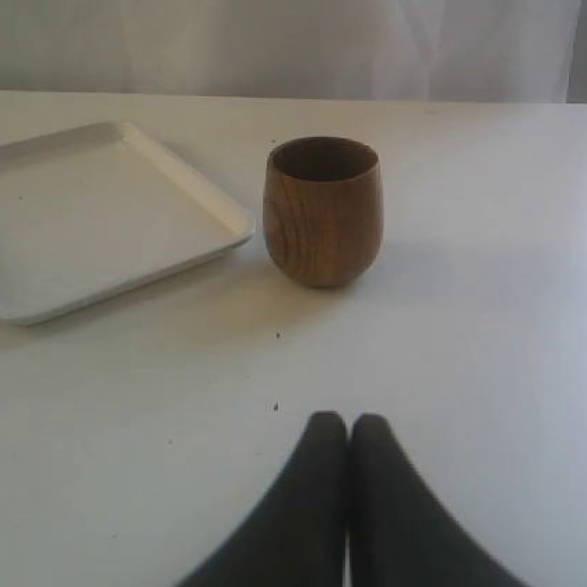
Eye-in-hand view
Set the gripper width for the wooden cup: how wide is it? 7.7 cm
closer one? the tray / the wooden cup The wooden cup
